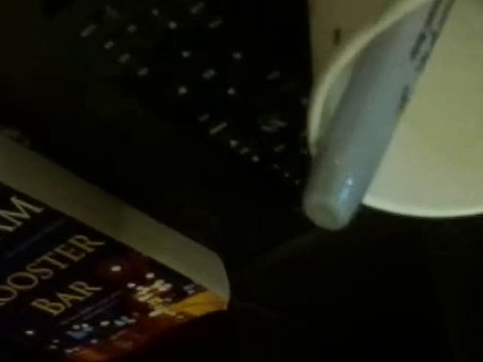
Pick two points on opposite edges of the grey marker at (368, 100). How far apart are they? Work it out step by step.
Real size ~ 1.5 cm
Endpoints: (343, 89), (402, 116)
Size in the image = sqrt((402 - 343)**2 + (116 - 89)**2) = 65 px
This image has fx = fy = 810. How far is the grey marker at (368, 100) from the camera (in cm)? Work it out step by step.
Depth = focal length * real size / size in the image = 810 * 1.5 / 65 = 18.7 cm
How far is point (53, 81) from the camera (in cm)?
31.0
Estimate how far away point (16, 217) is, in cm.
33.0
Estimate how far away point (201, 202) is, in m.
0.383
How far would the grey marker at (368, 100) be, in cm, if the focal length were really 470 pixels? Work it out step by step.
Depth = focal length * real size / size in the image = 470 * 1.5 / 65 = 10.8 cm
